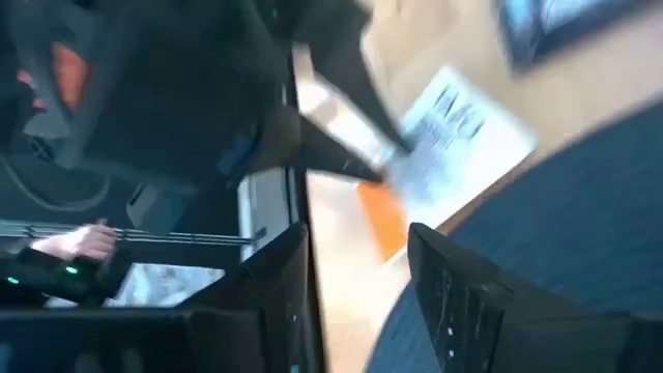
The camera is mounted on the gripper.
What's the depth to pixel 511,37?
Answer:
approximately 5.4 in
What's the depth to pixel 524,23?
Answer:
approximately 5.3 in
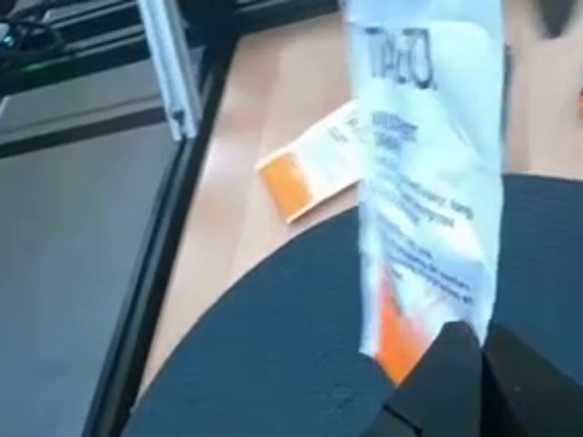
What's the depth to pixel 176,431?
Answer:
approximately 14.6 in
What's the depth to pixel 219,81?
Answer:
approximately 21.8 in
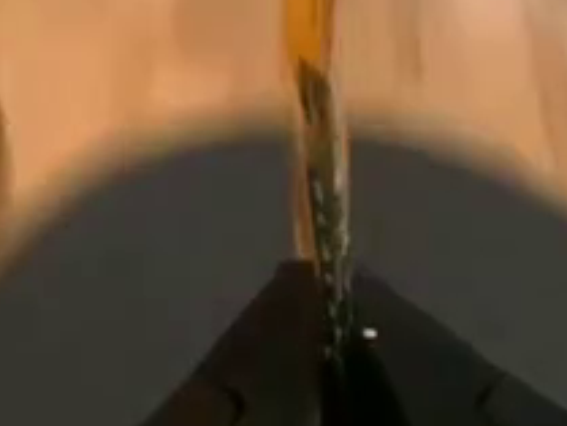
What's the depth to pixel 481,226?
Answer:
approximately 18.8 in
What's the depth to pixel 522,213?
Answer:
approximately 19.3 in
